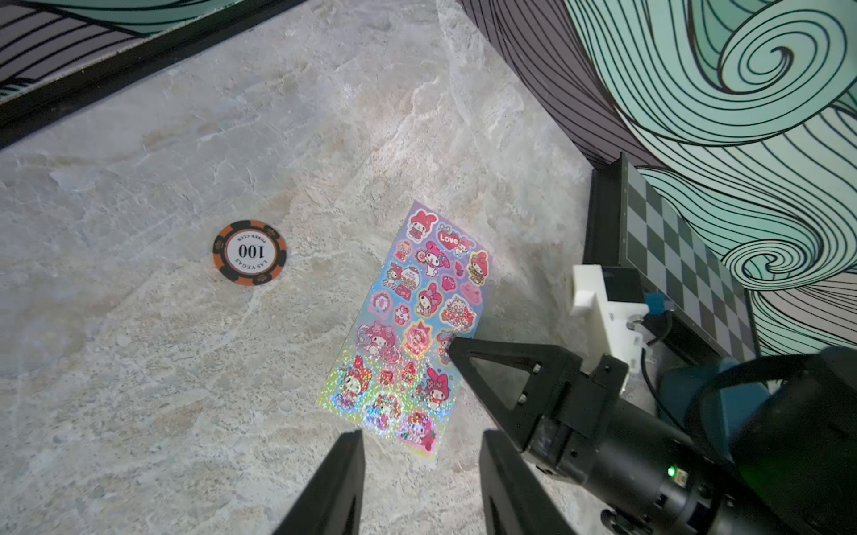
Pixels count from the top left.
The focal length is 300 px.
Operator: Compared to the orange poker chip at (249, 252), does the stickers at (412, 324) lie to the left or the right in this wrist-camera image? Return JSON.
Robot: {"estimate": "right"}
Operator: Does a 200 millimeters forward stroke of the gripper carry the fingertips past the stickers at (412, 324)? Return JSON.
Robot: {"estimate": true}
